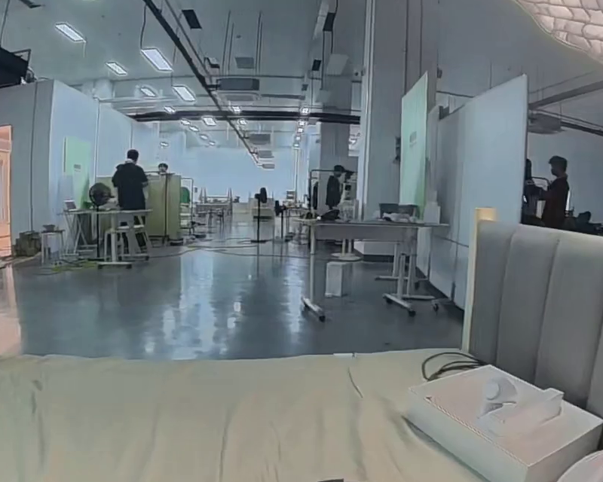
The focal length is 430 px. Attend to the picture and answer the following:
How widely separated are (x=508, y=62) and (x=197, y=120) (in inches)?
208.13

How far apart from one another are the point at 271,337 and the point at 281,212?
13.507 ft

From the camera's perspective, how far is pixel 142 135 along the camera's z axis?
7089 millimetres

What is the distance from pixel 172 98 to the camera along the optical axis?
24.759ft

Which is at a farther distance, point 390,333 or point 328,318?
point 328,318

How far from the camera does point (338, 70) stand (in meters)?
7.195

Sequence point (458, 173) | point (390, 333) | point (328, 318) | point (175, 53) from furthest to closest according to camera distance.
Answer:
point (175, 53) > point (458, 173) > point (328, 318) > point (390, 333)

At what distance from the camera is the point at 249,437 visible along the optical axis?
0.654m

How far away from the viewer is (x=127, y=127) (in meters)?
7.289

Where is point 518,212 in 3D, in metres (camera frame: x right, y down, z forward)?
(1.353, -0.217, 2.484)

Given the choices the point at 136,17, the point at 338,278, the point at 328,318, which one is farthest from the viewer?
the point at 136,17

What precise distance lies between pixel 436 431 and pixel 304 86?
7651mm

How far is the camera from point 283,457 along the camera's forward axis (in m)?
0.594

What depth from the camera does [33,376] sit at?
83.8cm

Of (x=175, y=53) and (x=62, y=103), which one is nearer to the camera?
(x=62, y=103)

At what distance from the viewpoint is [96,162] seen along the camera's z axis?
7.031 m

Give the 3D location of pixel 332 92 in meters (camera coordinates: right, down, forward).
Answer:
(0.509, -2.630, 7.320)

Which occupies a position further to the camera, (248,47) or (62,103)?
(248,47)

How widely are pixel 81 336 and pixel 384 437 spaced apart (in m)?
2.683

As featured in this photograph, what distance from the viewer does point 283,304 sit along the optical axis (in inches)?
143.36

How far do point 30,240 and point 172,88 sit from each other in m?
3.644

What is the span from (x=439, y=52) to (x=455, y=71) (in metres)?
0.414

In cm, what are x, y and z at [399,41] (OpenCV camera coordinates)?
(137.3, -298.0, 586.1)
